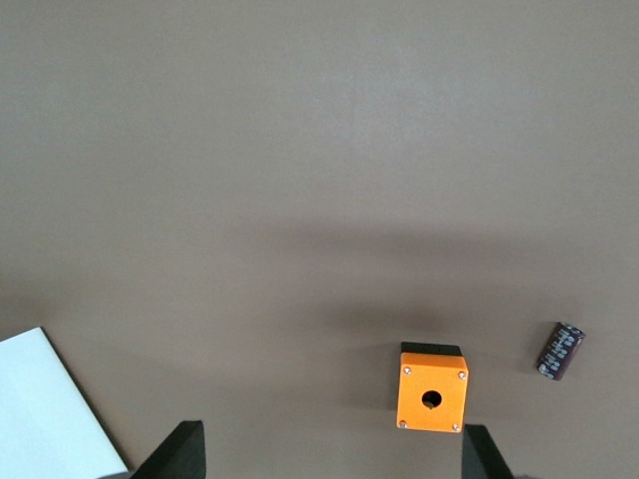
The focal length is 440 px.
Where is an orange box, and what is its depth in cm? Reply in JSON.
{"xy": [433, 370], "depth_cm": 46.6}
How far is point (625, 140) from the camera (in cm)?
45.1
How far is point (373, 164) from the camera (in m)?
0.475
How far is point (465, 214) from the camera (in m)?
0.482
